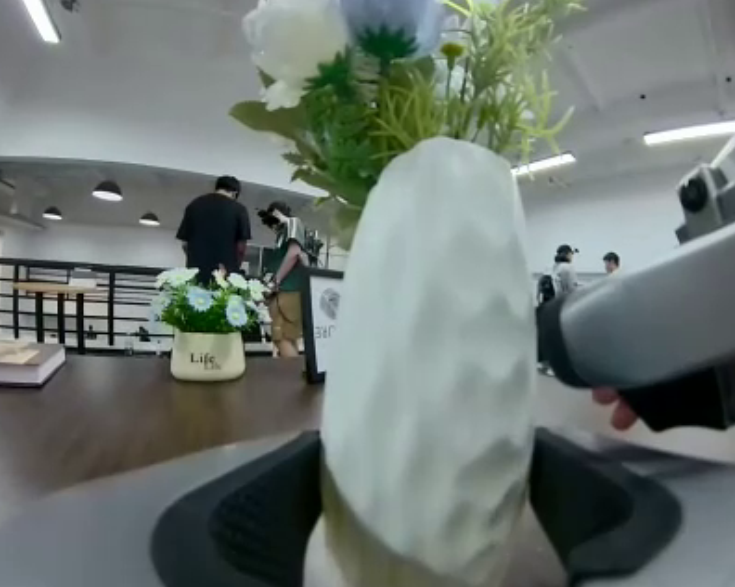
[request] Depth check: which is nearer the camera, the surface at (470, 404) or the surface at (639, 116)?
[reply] The surface at (470, 404).
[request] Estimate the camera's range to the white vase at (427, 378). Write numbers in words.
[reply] Seventy-three millimetres.
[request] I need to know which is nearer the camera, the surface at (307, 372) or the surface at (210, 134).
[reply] The surface at (307, 372).
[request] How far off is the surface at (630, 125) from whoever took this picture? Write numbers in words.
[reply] Two thousand one hundred thirty-five millimetres.
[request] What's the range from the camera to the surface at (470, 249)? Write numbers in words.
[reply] Seventy-seven millimetres.
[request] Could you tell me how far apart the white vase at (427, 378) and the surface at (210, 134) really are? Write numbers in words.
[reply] Three thousand nine hundred eighty-one millimetres.
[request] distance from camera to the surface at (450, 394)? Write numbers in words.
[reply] Seventy-two millimetres.
